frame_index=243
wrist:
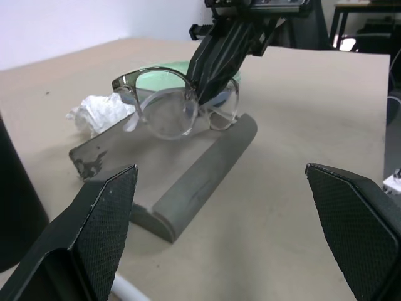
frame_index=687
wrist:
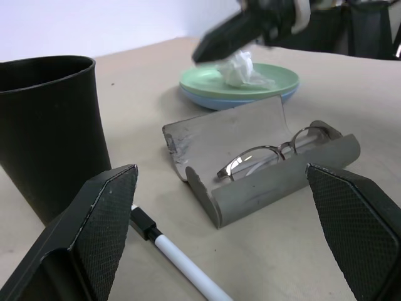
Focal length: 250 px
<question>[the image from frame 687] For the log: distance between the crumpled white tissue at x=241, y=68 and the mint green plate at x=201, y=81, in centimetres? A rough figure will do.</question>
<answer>Around 9 cm.</answer>
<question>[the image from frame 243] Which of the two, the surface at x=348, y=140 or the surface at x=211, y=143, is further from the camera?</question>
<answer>The farther one is the surface at x=348, y=140.</answer>
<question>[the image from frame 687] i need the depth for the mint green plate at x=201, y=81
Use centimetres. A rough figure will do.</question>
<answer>Around 43 cm.</answer>
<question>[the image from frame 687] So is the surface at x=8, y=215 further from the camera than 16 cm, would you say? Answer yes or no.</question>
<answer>yes</answer>
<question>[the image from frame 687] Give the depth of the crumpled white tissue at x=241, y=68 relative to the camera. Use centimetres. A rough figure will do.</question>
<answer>Roughly 37 cm.</answer>
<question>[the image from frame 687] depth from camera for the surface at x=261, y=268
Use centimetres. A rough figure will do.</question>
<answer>16 cm, roughly.</answer>
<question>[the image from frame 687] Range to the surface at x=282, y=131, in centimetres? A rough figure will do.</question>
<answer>The surface at x=282, y=131 sits about 29 cm away.</answer>
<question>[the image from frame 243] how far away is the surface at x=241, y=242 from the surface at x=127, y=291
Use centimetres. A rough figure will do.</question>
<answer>roughly 8 cm</answer>
